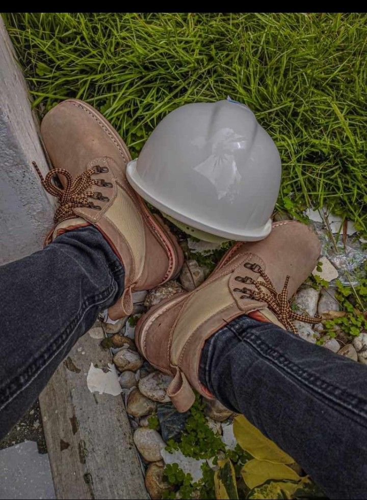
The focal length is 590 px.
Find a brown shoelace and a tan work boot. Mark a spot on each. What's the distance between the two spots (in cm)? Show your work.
Brown shoelace: pixel (273, 299), depth: about 88.5 cm
Tan work boot: pixel (105, 197), depth: about 89.3 cm
Offset across the image: about 29.5 cm
Depth offset = 89.3 - 88.5 = 0.8 cm
Total distance = sqrt(offset across the image^2 + depth offset^2) = sqrt(29.5^2 + 0.8^2) = 29.5 cm
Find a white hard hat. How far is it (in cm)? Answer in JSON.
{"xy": [210, 169], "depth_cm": 79.9}
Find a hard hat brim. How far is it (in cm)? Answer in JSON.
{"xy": [187, 217], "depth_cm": 81.8}
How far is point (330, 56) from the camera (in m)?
0.993
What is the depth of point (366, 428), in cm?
64.4
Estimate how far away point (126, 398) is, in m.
0.894
